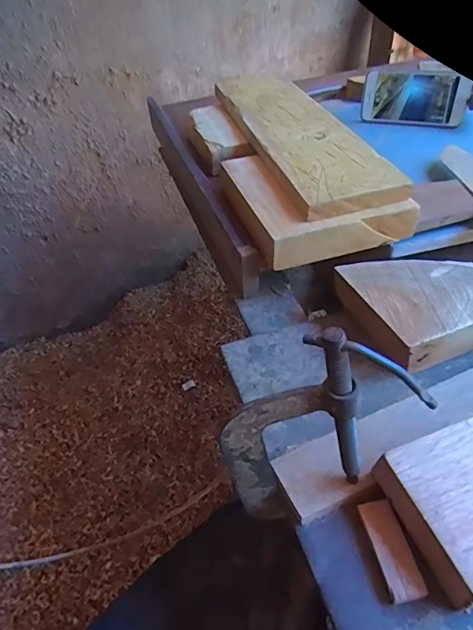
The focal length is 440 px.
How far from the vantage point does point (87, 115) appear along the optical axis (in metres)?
0.937

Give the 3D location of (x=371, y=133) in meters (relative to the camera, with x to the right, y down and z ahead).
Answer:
(0.215, -0.291, 0.711)

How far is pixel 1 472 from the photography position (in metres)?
0.994

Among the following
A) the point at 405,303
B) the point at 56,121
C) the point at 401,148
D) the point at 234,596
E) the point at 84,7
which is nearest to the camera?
the point at 405,303

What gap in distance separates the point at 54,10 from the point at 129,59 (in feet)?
0.499

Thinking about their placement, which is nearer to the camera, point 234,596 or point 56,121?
point 234,596

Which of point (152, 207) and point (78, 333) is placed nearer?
point (152, 207)

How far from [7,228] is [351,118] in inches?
30.97

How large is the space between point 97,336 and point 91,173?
483mm

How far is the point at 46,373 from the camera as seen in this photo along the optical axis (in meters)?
1.200

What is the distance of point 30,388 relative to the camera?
3.701 feet

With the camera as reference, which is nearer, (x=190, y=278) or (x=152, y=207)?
(x=152, y=207)

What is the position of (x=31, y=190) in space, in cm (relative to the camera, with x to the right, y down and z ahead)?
(-45.8, -27.9, 99.5)

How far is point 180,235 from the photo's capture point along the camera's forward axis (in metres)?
1.232

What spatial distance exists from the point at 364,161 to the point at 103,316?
1.006 metres

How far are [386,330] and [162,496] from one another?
0.830 metres

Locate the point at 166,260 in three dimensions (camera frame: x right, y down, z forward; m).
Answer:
(-0.200, -0.155, 1.269)

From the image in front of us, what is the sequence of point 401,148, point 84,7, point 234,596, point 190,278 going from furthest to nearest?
point 190,278
point 84,7
point 401,148
point 234,596

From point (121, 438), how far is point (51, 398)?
0.202 m

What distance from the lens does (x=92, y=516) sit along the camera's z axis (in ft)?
3.220

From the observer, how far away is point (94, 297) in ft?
4.148

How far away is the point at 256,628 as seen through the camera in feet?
1.335

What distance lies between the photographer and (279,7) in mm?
932
